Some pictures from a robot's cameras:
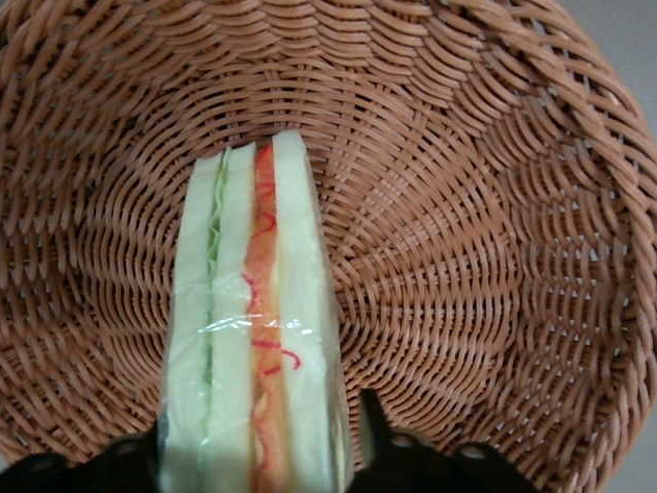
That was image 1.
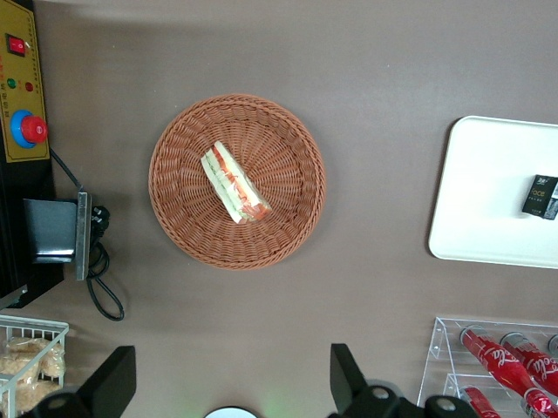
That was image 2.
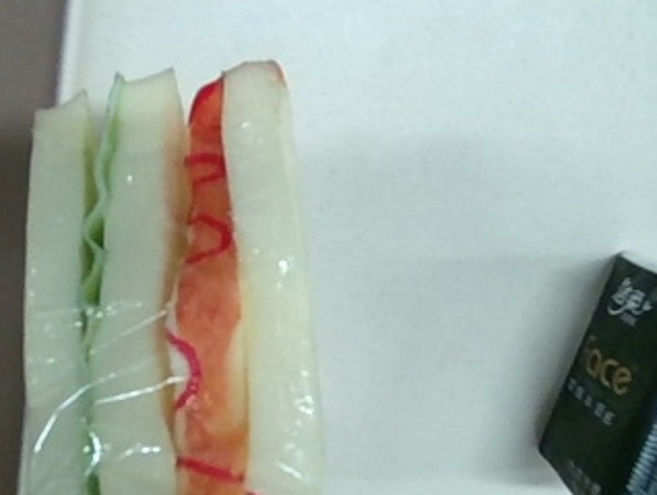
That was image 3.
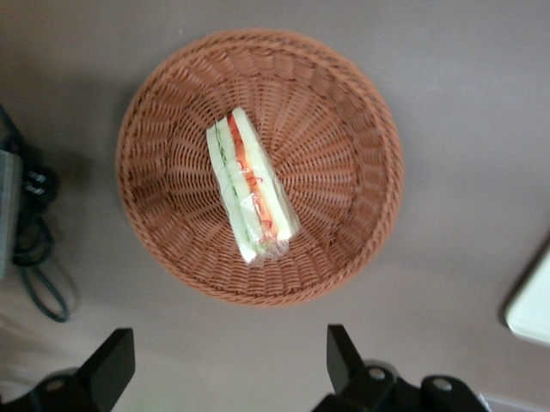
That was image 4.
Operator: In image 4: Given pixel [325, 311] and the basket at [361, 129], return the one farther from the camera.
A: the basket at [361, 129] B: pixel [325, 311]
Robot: B: pixel [325, 311]
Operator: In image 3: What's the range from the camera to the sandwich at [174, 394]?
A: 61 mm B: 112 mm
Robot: B: 112 mm
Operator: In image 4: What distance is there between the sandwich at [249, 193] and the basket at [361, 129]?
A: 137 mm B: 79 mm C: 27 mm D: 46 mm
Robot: A: 137 mm
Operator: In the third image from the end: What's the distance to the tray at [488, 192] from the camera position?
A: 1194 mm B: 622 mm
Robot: B: 622 mm
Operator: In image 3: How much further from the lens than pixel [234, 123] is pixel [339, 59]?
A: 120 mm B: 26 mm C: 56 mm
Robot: A: 120 mm
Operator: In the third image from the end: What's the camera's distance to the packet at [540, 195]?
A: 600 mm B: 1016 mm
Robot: A: 600 mm
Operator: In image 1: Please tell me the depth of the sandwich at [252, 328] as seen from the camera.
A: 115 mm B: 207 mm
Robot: A: 115 mm
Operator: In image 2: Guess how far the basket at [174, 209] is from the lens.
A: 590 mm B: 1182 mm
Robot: A: 590 mm
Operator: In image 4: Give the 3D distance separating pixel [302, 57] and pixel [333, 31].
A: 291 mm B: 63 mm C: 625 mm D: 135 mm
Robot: B: 63 mm
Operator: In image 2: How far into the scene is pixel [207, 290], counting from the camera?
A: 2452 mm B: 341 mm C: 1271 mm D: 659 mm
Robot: D: 659 mm
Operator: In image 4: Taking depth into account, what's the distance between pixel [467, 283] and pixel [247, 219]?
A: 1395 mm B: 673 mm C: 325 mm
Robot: C: 325 mm
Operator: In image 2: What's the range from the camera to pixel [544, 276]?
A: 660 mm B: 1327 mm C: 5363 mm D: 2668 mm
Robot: A: 660 mm
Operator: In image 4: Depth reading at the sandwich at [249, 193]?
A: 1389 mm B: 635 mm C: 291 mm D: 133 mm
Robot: C: 291 mm
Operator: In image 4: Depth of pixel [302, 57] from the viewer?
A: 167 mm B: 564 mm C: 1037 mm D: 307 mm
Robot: D: 307 mm
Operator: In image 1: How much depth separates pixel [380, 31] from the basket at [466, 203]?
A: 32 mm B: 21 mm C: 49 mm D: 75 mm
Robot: A: 32 mm
